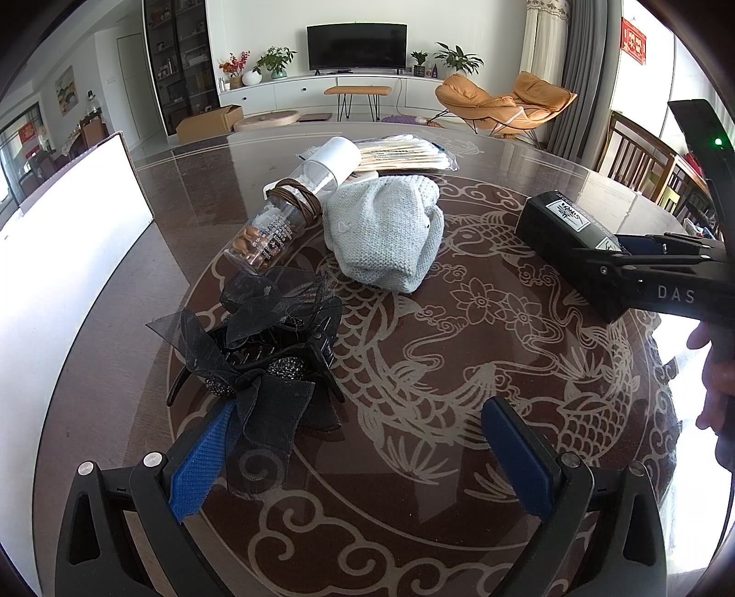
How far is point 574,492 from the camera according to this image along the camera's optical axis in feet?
0.158

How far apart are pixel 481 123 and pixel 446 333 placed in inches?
68.99

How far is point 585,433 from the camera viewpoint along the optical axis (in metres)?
0.097

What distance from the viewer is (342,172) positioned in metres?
0.154

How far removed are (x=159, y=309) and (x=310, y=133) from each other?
29.7 cm

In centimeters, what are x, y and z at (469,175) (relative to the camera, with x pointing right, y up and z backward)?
(10.6, 14.0, -23.8)

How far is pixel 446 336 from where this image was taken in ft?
0.425

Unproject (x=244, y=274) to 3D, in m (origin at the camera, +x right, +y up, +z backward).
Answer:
(-0.048, 0.018, -0.110)

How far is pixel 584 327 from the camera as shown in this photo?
0.438ft

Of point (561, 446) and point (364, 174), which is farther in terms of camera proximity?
point (364, 174)

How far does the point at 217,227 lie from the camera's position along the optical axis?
18.5cm

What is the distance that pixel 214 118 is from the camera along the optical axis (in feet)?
5.923

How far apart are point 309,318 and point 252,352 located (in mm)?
25

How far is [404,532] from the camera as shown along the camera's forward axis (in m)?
0.080

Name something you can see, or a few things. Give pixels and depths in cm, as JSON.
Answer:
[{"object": "black bow clip", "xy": [262, 353], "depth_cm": 10.0}]

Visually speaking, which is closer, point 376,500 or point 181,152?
point 376,500

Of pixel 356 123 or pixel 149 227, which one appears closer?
pixel 149 227

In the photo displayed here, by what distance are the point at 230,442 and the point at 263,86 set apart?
9.561 feet
